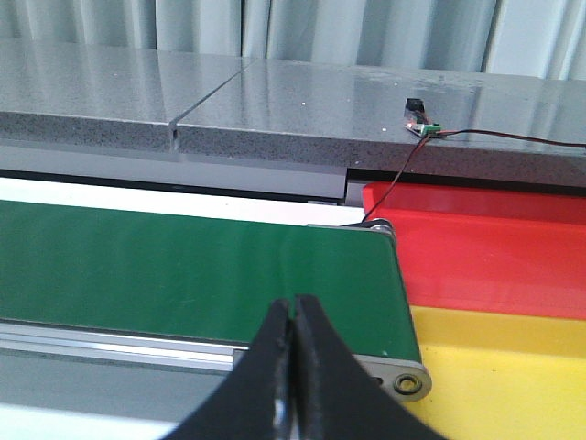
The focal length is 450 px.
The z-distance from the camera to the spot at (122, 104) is 641 mm.
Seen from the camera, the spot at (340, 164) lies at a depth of 569 mm.
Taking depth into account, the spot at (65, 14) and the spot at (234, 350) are 1240 mm apart.
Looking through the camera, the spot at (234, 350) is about 264 mm away.
